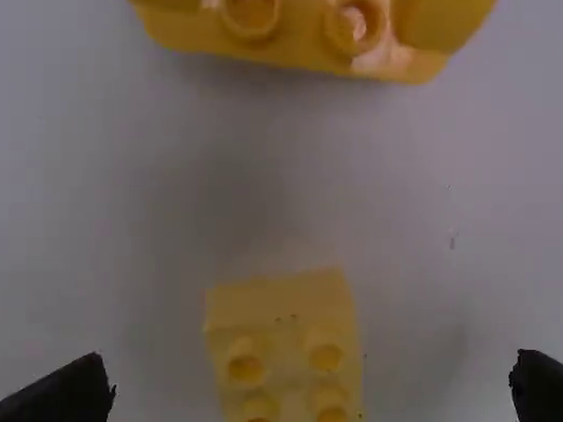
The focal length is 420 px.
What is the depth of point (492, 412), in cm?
12.9
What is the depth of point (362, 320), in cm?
11.2
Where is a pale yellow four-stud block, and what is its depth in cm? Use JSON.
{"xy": [286, 366], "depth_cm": 8.8}
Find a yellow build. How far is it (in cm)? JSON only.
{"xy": [323, 31], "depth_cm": 7.0}
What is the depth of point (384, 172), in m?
0.099
